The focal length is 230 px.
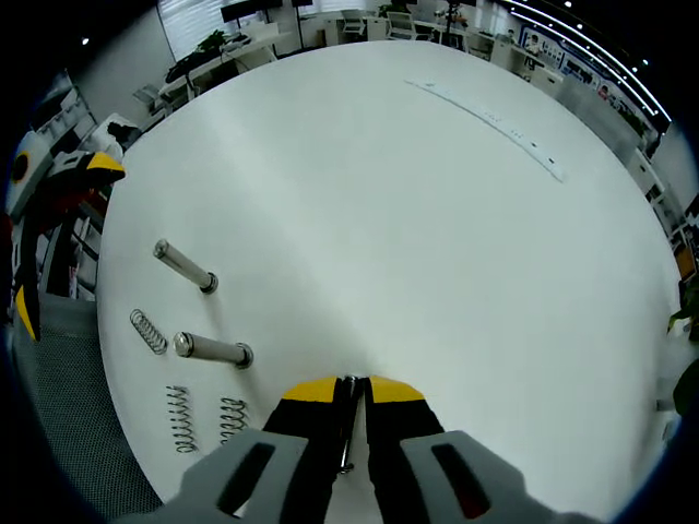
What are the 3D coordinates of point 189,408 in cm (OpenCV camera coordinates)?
(-12.0, 10.1, 11.2)

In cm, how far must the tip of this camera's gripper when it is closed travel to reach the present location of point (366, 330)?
2.8

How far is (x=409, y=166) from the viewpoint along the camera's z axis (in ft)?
0.63

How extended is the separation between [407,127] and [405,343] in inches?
8.97

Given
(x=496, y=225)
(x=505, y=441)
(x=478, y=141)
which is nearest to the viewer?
(x=505, y=441)

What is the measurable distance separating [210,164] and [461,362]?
12.54 inches

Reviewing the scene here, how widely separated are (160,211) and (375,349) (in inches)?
10.96

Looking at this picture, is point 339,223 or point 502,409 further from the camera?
point 339,223

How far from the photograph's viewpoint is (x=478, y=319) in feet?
0.43

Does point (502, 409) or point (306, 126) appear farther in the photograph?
point (306, 126)

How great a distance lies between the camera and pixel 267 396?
119 mm

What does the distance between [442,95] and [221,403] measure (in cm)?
45.8

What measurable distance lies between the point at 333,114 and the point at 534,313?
29.9 cm

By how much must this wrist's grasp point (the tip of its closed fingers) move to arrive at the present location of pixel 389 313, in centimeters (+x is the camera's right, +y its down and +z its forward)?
(1.8, -3.5, 1.3)

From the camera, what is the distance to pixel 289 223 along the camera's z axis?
0.558 ft

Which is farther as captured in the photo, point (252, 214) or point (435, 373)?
point (252, 214)

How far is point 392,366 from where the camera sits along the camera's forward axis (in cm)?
12.5

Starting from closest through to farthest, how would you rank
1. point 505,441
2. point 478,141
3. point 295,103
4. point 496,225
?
point 505,441 < point 496,225 < point 478,141 < point 295,103

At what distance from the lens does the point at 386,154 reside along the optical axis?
199 millimetres

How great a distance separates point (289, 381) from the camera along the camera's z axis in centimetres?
12.4

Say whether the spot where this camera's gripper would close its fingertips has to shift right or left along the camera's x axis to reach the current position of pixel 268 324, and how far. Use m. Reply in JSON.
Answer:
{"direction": "left", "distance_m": 0.059}

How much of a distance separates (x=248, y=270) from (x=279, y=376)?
0.08m

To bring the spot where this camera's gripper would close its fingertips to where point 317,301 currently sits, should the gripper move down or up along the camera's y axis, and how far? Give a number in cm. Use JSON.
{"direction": "up", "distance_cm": 4.2}

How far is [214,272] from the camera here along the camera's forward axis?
0.514 ft

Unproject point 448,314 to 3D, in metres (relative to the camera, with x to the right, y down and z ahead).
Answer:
(0.060, 0.028, 0.136)

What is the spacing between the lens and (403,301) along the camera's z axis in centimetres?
14.1

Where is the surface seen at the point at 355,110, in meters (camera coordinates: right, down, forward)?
(0.002, -0.203, 0.241)
